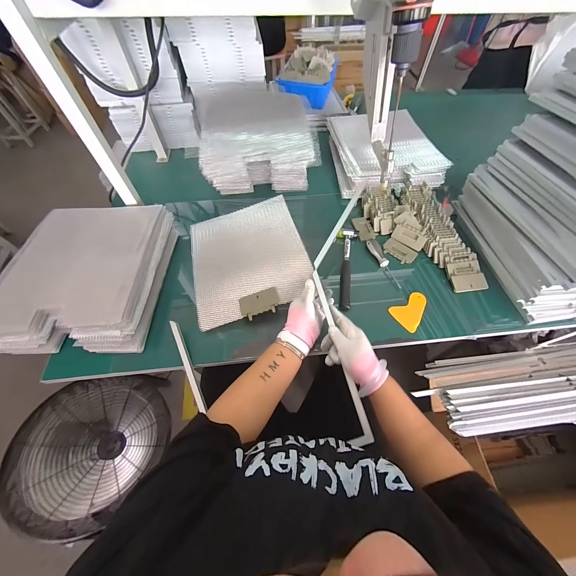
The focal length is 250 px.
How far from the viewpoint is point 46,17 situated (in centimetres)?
40.5

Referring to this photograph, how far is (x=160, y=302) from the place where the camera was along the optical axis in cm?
60.6

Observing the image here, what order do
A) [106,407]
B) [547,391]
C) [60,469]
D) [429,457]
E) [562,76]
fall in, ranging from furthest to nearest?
1. [106,407]
2. [60,469]
3. [547,391]
4. [562,76]
5. [429,457]

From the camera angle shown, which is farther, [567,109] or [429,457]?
[567,109]

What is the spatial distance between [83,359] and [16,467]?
0.501 metres

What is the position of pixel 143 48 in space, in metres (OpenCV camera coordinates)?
(-0.391, -0.652, 0.679)

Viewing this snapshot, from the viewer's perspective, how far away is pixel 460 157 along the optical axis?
1.278 meters

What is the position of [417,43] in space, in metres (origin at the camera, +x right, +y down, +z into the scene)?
(0.128, -0.242, 0.242)

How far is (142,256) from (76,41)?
2.041ft

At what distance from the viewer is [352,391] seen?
458 millimetres

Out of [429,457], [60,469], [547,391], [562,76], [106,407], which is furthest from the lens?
[106,407]

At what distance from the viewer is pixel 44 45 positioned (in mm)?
405

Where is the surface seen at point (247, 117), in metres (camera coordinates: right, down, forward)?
(-0.111, -0.473, 0.693)

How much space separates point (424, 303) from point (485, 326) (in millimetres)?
204

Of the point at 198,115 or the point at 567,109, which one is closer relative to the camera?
the point at 567,109

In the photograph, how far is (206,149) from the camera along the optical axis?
0.616 m

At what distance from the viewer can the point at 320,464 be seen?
312 millimetres

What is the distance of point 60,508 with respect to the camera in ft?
2.378

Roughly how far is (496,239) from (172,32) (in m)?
1.034

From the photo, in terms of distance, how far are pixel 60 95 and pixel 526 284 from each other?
0.982 metres

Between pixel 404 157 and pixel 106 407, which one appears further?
pixel 106 407

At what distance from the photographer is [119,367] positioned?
533 mm

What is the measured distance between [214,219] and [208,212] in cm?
43.8
